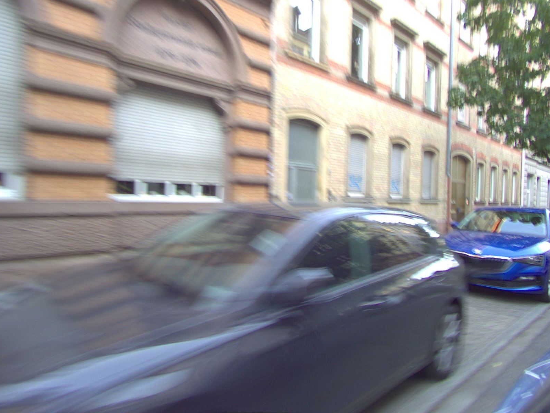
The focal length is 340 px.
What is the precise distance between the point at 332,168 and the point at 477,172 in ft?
36.4

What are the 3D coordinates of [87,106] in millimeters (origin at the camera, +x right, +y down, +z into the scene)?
(-2960, -1524, 5256)

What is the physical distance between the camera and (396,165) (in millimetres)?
12140

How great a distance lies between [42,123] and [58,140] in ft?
1.01

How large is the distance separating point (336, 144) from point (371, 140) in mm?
1750

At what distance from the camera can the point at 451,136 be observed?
1448 centimetres

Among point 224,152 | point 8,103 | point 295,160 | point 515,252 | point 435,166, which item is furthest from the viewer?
point 435,166

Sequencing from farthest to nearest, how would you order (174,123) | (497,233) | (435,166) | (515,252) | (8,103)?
(435,166), (174,123), (497,233), (515,252), (8,103)

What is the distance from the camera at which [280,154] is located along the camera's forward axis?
8130 mm

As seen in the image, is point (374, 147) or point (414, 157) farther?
point (414, 157)

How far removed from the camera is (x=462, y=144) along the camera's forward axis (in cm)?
1562

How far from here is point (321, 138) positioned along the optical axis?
9220 mm

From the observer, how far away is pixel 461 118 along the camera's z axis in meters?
16.1

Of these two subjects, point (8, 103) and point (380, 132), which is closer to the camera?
point (8, 103)

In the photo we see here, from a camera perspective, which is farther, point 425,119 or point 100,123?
point 425,119

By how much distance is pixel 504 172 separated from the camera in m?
19.5

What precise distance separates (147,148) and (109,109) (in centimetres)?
106

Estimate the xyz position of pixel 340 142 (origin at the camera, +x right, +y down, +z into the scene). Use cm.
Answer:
(183, -174, 969)

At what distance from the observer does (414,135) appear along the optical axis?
41.3 feet

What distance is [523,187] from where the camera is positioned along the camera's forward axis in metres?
22.3

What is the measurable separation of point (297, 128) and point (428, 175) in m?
7.54

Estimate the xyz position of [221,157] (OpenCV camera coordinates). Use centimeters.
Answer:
(-118, -104, 753)

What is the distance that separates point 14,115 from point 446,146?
1453cm
